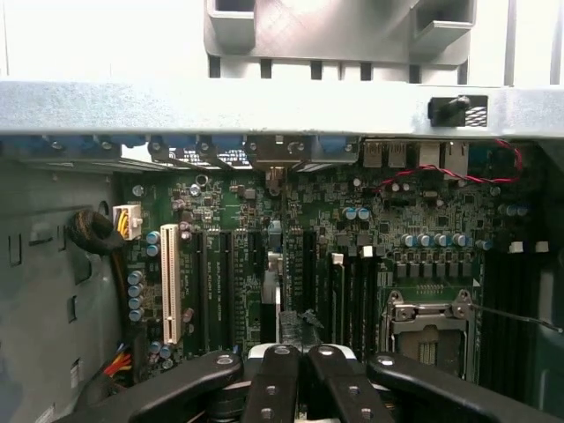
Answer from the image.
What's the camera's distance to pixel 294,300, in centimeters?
26.4cm
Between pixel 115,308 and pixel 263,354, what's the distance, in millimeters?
184mm
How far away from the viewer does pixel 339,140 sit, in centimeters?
13.8cm
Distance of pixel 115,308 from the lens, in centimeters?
25.1cm
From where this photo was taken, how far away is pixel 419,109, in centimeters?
10.9cm
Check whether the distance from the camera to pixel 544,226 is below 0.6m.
Yep
